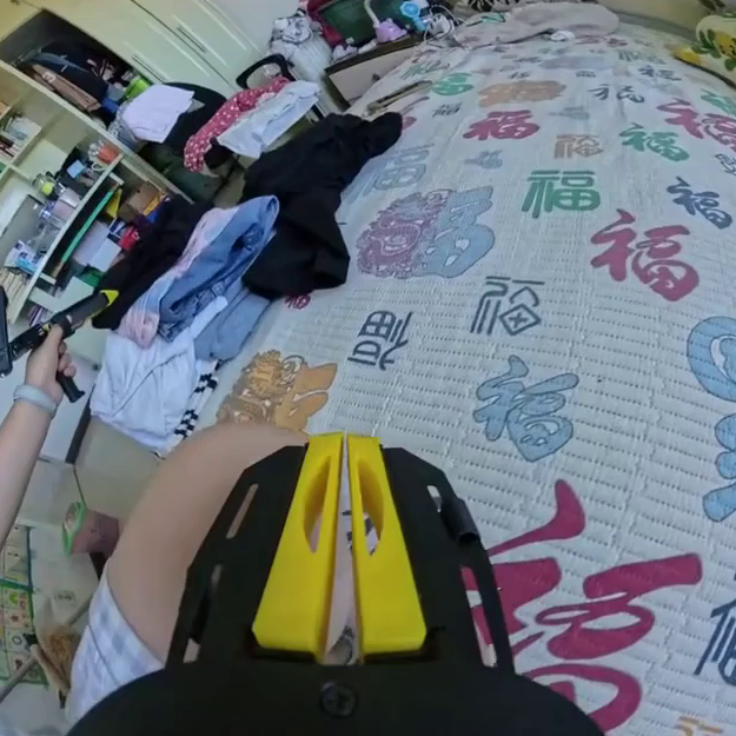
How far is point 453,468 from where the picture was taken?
0.243m

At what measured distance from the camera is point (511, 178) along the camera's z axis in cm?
37.7

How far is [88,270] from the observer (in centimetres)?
163.1

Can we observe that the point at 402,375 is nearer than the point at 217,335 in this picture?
Yes

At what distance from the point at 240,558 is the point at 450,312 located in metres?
0.293

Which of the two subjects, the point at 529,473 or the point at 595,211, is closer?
the point at 529,473

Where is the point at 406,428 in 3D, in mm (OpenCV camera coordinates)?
(34, 50, 281)

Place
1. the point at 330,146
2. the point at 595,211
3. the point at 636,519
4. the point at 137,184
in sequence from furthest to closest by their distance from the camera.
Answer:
1. the point at 137,184
2. the point at 330,146
3. the point at 595,211
4. the point at 636,519

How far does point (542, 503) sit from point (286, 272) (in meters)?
0.392

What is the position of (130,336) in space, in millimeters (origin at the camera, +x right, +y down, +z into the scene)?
(-343, -63, 414)

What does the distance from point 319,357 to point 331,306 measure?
71 millimetres

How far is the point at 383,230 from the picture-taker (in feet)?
1.424

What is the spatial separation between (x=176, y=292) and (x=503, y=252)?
0.399 metres

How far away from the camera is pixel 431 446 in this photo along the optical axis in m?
0.261

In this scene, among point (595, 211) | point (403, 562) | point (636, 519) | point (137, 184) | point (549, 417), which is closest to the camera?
point (403, 562)

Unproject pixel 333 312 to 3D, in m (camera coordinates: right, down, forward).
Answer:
(-0.040, -0.067, 0.399)

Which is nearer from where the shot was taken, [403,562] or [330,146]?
[403,562]

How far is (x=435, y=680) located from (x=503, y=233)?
0.383 metres

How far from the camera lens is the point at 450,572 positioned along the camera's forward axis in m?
0.063

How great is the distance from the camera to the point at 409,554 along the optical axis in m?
0.067

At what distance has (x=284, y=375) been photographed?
1.280 ft

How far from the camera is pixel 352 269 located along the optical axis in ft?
1.387
